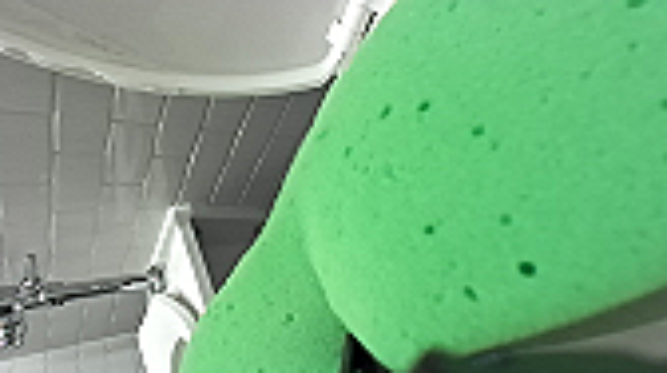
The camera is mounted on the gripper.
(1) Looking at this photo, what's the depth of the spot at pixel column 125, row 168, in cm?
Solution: 68.9 centimeters
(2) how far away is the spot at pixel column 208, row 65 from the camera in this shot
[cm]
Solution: 30.1 centimeters
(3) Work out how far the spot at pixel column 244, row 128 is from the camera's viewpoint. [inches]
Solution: 29.3 inches
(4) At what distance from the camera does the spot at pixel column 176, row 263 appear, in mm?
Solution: 815 millimeters
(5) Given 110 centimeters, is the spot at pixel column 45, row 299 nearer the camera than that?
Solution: yes
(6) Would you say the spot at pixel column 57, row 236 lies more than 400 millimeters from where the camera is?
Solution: yes
